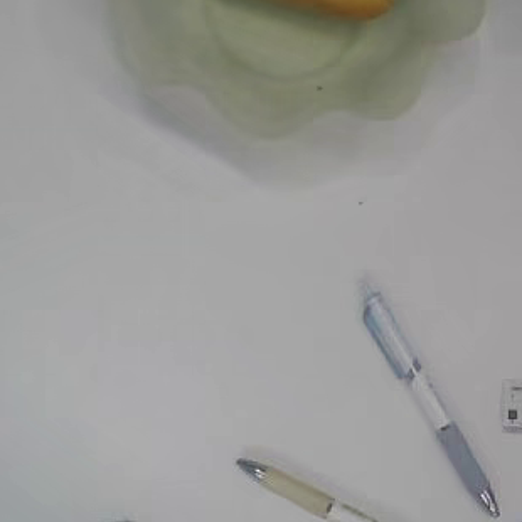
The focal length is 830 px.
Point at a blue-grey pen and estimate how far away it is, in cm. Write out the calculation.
Pixel: (378, 319)
Edge pixels: (362, 290), (493, 516)
Apparent size = √((493 − 362)² + (516 − 290)²) = 261 px
Real size ≈ 14.5 cm
Depth = focal length × real size ÷ apparent size = 830 × 14.5 ÷ 261 = 46.1 cm
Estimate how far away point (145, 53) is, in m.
0.48
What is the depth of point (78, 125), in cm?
47.3
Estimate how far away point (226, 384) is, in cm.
45.8
